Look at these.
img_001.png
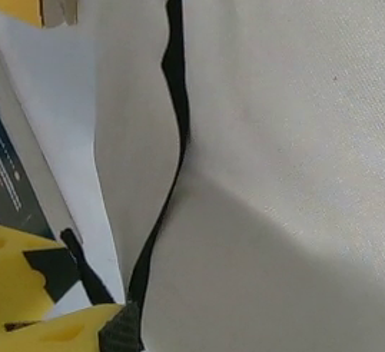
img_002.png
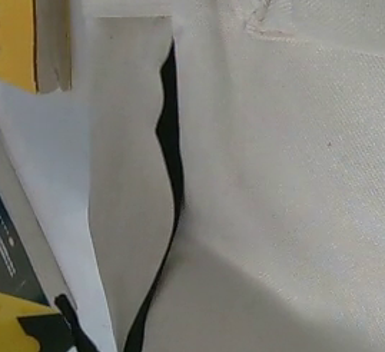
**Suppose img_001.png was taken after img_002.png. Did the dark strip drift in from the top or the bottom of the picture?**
the bottom

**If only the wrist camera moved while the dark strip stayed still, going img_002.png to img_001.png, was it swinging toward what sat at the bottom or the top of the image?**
the bottom

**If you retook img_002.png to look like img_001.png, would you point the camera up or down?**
down

